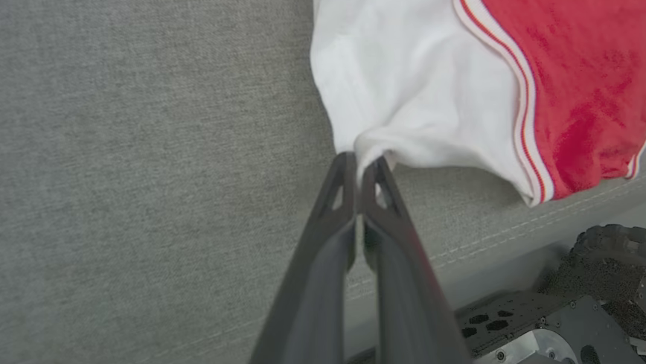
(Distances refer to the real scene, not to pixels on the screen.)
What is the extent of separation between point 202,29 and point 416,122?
91 mm

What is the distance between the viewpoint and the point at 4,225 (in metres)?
0.124

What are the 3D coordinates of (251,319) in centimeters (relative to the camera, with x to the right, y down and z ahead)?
(-2.7, 5.3, 14.8)

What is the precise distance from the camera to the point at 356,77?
0.451ft

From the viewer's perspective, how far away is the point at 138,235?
0.443ft

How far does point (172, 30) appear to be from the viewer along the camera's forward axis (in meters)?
0.134

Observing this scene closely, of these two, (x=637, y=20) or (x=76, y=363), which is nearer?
(x=76, y=363)

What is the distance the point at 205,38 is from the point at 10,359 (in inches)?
5.06

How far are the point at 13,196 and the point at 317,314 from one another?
0.394 feet

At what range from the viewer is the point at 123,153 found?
0.132 m

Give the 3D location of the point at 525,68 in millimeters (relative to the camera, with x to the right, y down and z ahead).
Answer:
(96, -54, 161)

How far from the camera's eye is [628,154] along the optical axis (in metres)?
0.179

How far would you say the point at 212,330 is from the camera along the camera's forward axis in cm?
14.5

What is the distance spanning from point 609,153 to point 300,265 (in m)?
0.187

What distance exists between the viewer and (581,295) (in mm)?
417

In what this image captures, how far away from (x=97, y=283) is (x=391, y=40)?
0.465 ft

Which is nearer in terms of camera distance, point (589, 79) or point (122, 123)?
point (122, 123)

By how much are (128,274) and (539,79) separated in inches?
7.65

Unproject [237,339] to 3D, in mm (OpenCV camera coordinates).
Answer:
(-33, 59, 147)

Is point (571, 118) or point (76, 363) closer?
point (76, 363)

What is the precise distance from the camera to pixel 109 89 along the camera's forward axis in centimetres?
13.0
